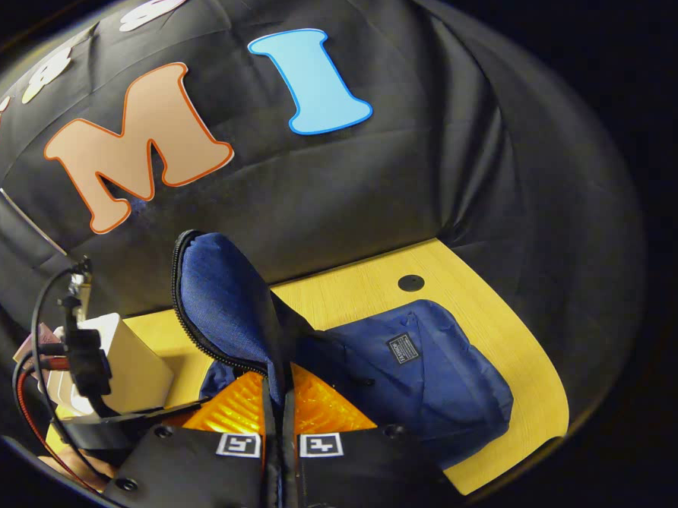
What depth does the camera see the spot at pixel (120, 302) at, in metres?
0.451 metres.

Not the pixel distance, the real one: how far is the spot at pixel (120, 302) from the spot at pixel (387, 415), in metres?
0.701 metres.

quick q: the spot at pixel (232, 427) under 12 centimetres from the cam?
Yes.

